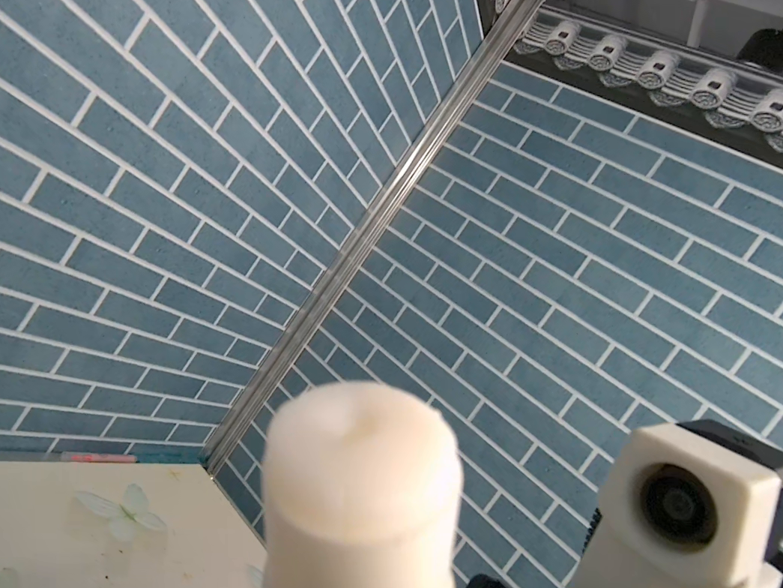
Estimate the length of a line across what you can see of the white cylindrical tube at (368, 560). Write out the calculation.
True size ≈ 2.1 cm
Edge pixels: (267, 560), (450, 560)
Size in the image = 450 − 267 = 183 px
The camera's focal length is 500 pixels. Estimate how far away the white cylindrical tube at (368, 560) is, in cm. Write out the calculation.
Depth = focal length × true size / size in the image = 500 × 2.1 / 183 = 5.7 cm
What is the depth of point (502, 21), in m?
0.84
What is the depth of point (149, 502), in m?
0.68
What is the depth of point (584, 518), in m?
0.66
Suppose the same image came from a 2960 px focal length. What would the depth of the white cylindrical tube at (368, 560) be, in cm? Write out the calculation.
Depth = focal length × true size / size in the image = 2960 × 2.1 / 183 = 34.0 cm
